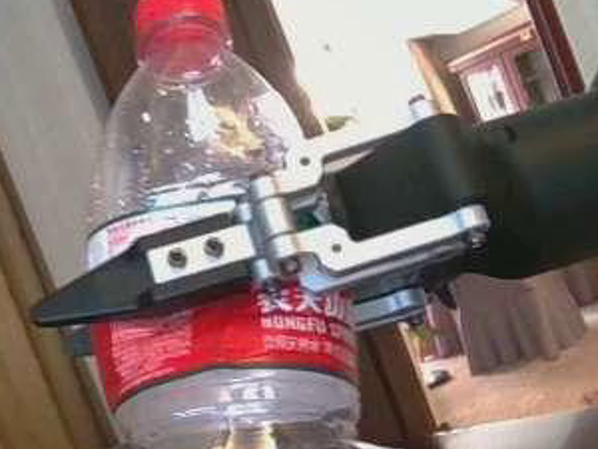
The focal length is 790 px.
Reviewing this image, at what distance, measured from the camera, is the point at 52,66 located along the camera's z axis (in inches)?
88.65

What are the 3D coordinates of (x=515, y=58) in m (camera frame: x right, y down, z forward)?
(0.647, -0.498, 2.517)

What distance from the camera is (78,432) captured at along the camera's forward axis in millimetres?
2773

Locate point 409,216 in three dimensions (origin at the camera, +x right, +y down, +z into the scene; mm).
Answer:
(29, -2, 216)

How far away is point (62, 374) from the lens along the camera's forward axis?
2.797 metres

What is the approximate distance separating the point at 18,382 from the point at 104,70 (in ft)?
3.930

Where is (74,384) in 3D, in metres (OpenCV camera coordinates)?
(-0.837, 0.595, 2.827)

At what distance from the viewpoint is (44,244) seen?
2.393 metres

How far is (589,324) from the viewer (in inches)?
110.24

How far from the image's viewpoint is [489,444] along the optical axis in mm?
775

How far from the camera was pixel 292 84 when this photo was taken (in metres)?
2.714

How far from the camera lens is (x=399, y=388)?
2.656 metres

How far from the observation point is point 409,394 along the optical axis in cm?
268.6

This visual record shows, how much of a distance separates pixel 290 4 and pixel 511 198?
2.724 meters

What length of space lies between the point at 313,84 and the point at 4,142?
1088 millimetres
